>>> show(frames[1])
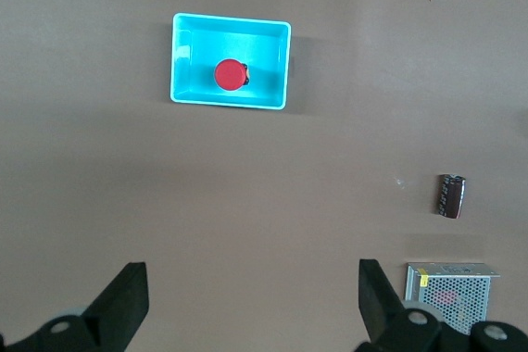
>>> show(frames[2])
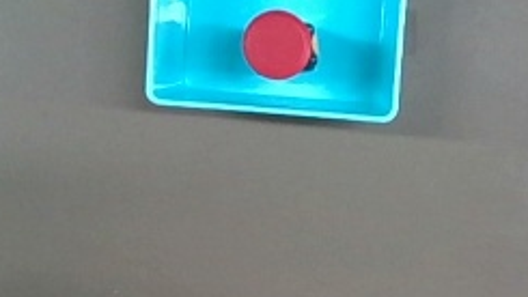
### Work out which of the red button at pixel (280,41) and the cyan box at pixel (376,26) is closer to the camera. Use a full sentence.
Of the red button at pixel (280,41) and the cyan box at pixel (376,26), the shallower in depth is the red button.

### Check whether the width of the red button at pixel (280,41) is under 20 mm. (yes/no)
No

